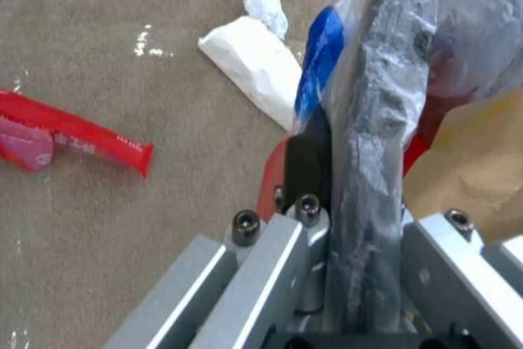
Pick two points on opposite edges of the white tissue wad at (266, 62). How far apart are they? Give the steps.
True span ≈ 10.7 cm
Endpoints: (240, 88), (284, 45)
Span in the image = sqrt((284 - 240)^2 + (88 - 45)^2) = 62 px
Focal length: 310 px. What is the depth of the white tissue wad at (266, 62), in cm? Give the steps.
Depth = focal length * true span / span in the image = 310 * 10.7 / 62 = 53.5 cm
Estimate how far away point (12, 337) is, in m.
0.315
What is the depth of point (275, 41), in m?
0.563
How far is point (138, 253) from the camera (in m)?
0.388
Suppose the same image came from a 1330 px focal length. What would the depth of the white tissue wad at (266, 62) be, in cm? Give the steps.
Depth = focal length * true span / span in the image = 1330 * 10.7 / 62 = 229.5 cm
